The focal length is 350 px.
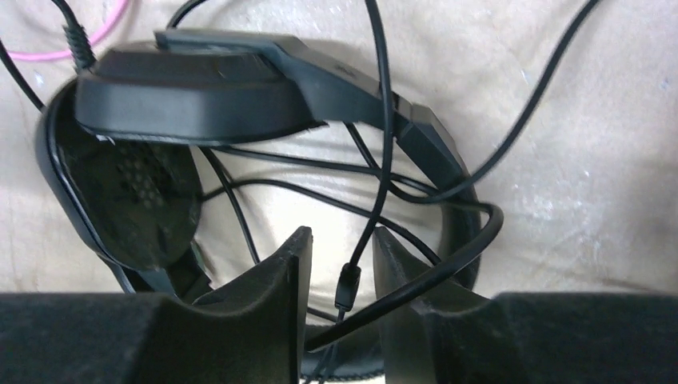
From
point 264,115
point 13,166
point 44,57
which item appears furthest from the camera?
point 13,166

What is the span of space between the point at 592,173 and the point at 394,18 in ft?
0.341

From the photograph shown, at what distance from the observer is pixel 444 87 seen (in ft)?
0.478

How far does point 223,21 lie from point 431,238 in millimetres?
144

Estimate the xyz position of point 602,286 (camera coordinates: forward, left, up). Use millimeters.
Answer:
(160, -119, -41)

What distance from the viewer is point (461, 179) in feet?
0.392

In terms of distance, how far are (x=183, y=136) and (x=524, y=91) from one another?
0.127 metres

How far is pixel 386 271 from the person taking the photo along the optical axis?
0.094 meters

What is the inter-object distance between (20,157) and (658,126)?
35.7cm

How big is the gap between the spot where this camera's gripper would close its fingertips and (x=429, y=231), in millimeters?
49

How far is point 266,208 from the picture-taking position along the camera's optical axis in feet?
0.639

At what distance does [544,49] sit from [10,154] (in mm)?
325

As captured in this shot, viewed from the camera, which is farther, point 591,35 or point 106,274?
point 106,274

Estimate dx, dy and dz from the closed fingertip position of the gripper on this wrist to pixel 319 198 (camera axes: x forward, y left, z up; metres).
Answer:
(0.032, 0.012, 0.015)

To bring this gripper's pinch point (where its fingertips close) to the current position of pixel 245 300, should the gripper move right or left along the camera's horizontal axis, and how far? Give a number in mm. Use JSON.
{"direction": "left", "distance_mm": 19}

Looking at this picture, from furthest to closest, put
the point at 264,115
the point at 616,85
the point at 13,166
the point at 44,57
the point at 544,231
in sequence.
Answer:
the point at 13,166
the point at 44,57
the point at 544,231
the point at 616,85
the point at 264,115

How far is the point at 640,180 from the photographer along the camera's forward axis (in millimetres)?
139

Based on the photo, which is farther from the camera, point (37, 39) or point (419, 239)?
point (37, 39)

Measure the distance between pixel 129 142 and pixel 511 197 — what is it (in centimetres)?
17.2

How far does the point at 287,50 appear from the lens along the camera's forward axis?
112mm

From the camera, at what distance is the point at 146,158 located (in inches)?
6.39

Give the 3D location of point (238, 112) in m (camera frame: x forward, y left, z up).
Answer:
(0.105, 0.032, 0.026)

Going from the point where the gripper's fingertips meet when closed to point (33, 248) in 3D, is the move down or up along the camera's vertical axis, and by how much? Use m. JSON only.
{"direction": "down", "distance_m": 0.025}

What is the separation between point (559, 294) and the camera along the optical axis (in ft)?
0.114

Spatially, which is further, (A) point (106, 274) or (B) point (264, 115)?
(A) point (106, 274)

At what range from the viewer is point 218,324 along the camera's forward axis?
0.042 meters

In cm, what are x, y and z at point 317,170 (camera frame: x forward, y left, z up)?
(17.7, 1.4, 1.4)
